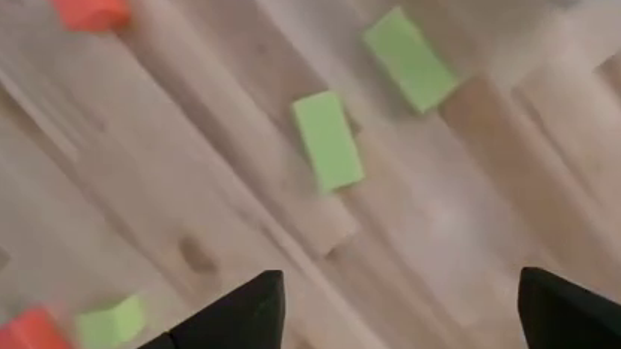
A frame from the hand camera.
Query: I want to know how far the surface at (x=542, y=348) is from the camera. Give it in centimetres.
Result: 8.8 centimetres.
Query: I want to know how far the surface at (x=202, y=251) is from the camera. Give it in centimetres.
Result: 36.3 centimetres.
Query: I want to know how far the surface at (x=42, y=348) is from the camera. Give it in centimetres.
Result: 37.9 centimetres.
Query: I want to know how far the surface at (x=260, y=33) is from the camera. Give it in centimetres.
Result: 33.4 centimetres.
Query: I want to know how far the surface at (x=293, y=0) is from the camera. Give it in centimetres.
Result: 32.7 centimetres.
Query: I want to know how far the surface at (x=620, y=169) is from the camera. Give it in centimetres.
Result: 30.0 centimetres.
